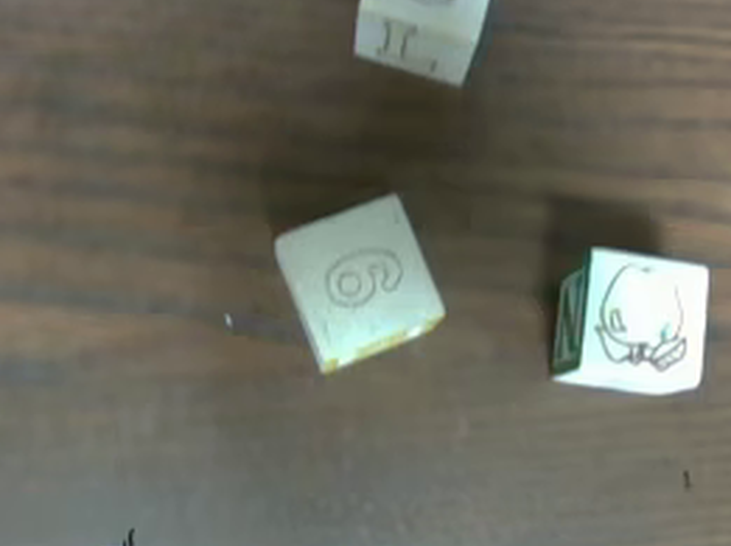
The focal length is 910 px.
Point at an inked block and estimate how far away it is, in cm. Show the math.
Location: (628, 348)
Endpoints: (623, 391), (641, 255)
Apparent span = √((641 − 623)² + (391 − 255)²) = 137 px
Actual span ≈ 3.3 cm
Depth = focal length × actual span ÷ apparent span = 910 × 3.3 ÷ 137 = 21.9 cm
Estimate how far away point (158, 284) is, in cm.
22.7
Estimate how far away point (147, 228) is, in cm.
22.9
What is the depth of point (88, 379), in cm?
22.0
